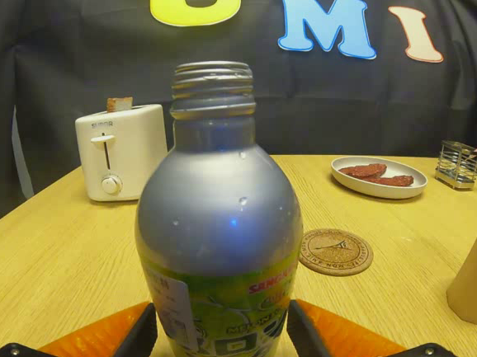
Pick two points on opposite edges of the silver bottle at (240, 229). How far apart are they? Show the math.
True size: about 5.9 cm
Edge pixels: (137, 211), (301, 240)
Size in the image = sqrt((301 - 137)^2 + (240 - 211)^2) = 167 px
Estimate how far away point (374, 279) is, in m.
0.219
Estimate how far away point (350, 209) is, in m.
0.369
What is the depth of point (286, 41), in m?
0.650
